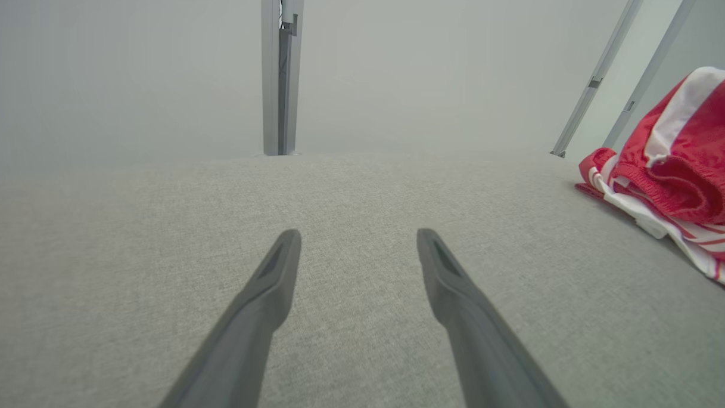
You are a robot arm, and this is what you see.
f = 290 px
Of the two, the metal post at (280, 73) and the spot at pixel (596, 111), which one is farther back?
The spot at pixel (596, 111)
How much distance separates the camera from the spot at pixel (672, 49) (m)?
Approximately 0.823 metres
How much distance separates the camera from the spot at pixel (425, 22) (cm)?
Approximately 64.2 centimetres
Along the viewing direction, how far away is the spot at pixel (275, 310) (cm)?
Approximately 7.5 centimetres
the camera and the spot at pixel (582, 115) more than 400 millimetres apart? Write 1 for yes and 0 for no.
1
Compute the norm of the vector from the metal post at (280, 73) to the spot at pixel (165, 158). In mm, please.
Approximately 276 millimetres
